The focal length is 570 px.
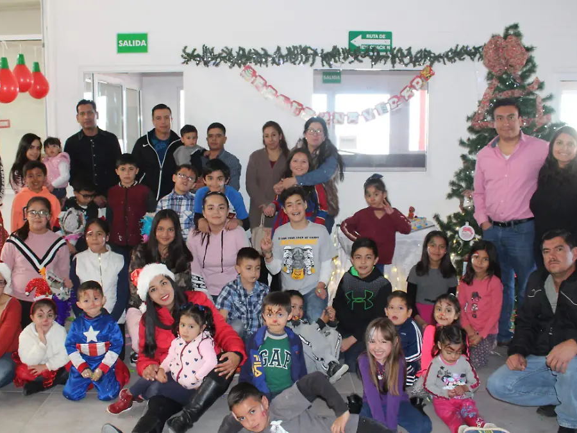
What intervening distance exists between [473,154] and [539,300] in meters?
1.96

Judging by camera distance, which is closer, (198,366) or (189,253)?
(198,366)

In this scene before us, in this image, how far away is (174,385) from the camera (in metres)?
3.13

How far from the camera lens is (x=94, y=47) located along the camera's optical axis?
559cm

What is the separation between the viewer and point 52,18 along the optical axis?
18.2 feet

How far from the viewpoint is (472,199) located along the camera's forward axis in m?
4.69

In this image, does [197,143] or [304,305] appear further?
[197,143]

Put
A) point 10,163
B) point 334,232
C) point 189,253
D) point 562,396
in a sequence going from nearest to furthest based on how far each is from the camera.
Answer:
1. point 562,396
2. point 189,253
3. point 334,232
4. point 10,163

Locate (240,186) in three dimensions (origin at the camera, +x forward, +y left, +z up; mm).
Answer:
(5724, 491, 306)

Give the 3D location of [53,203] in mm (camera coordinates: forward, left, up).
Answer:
(4352, 1831, 100)

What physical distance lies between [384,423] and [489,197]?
191 cm

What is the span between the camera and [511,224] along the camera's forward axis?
13.1 feet

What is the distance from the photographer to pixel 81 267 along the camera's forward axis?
380 centimetres

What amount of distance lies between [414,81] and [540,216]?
226 cm

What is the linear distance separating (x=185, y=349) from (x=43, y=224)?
58.6 inches

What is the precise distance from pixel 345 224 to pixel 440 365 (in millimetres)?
1499

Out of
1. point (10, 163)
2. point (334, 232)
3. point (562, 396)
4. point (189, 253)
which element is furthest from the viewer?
point (10, 163)

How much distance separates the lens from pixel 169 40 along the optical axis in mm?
5556

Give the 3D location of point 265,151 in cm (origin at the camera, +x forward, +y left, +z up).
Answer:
(471, 19, 54)

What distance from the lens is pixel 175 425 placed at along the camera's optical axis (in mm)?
2895

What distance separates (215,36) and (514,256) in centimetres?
345

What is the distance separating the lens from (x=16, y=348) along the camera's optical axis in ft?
11.6
